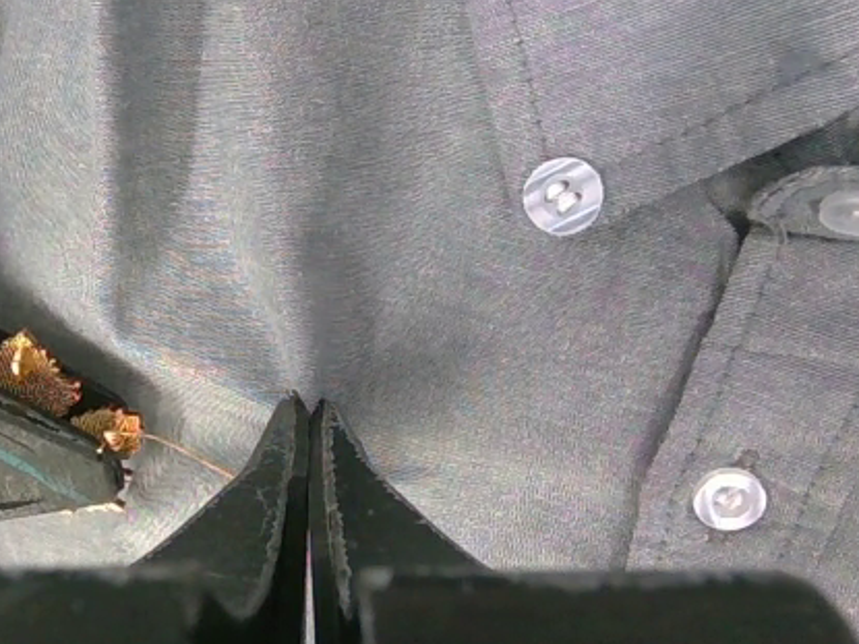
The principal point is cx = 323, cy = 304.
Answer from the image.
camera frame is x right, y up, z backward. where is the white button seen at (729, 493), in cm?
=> (6.9, -3.2, -13.6)
